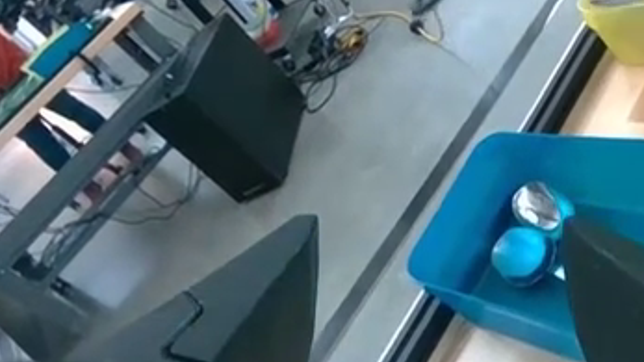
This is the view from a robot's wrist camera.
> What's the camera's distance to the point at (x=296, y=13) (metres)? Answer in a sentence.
It's 3.48 metres away.
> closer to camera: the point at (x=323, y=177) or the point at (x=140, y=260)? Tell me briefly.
The point at (x=323, y=177), by the look of it.
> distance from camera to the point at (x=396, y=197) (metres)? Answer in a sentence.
I'd say 2.01 metres.
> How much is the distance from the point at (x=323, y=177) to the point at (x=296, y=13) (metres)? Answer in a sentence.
My estimate is 1.47 metres.
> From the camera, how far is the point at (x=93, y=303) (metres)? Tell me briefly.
Estimated at 2.98 metres.
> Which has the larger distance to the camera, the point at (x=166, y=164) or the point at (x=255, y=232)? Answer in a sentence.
The point at (x=166, y=164) lies farther out.
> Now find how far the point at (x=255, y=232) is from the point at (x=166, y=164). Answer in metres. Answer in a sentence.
I'd say 1.19 metres.
